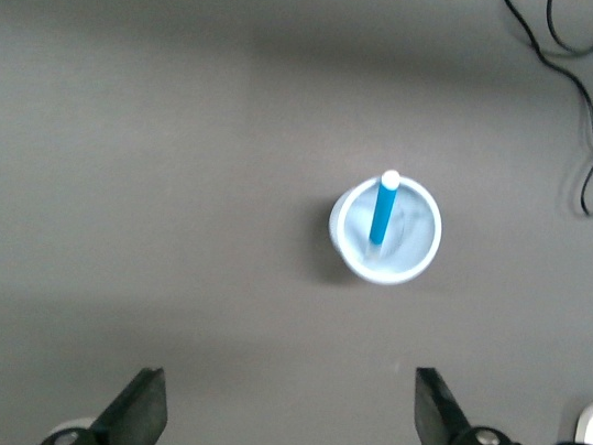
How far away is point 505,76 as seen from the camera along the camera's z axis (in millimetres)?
455

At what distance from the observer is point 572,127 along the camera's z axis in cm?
46.1

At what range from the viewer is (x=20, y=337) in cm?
43.8

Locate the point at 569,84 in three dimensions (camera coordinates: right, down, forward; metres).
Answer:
(0.301, -0.152, 0.459)

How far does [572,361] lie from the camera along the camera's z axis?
0.47m

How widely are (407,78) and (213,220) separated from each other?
0.829 ft

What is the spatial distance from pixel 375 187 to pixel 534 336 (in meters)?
0.28

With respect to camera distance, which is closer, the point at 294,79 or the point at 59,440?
the point at 59,440

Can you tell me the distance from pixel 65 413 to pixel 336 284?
313mm

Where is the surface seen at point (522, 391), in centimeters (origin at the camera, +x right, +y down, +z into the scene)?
(25.8, 19.3, 47.1)

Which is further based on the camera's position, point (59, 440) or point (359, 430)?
point (359, 430)

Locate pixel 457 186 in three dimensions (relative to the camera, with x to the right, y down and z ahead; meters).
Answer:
(0.174, -0.039, 0.457)

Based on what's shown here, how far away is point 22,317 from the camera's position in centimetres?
43.7

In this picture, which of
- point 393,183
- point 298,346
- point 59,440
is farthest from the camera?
point 298,346

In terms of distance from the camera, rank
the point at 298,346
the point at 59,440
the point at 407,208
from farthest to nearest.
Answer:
1. the point at 298,346
2. the point at 407,208
3. the point at 59,440

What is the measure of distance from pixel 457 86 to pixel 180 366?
0.42m

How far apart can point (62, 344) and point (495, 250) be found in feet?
1.55

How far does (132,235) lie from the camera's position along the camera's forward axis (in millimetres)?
440

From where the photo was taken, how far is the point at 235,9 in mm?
438

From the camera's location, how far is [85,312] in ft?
1.45

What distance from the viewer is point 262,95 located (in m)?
0.44

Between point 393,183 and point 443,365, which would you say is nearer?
point 393,183

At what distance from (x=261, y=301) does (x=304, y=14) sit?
301 mm
